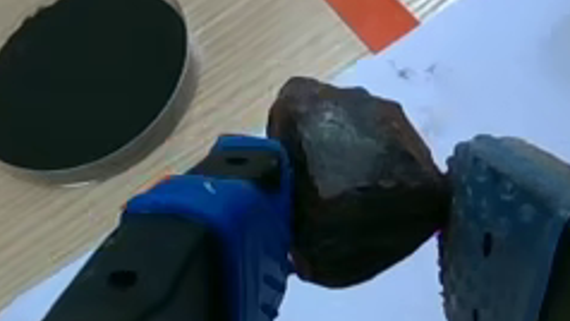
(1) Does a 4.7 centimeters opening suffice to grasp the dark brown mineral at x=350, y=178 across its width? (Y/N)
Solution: Y.
